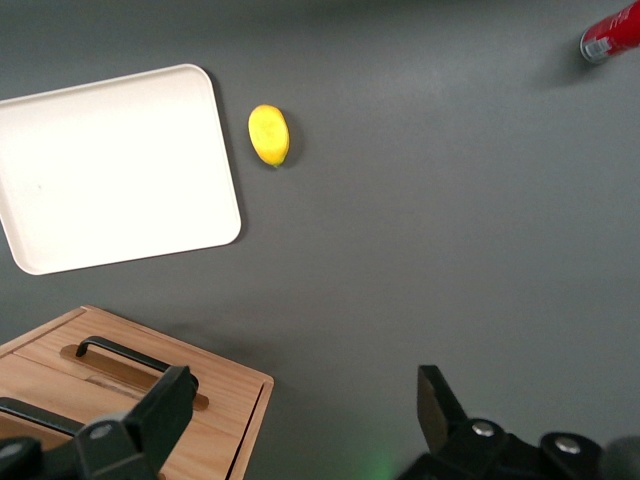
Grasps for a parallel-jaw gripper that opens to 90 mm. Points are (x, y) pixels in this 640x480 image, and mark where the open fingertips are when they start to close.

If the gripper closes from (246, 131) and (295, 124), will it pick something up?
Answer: Yes

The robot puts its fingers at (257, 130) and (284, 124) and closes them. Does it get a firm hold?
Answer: No

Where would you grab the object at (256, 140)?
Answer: [[247, 138], [296, 134]]

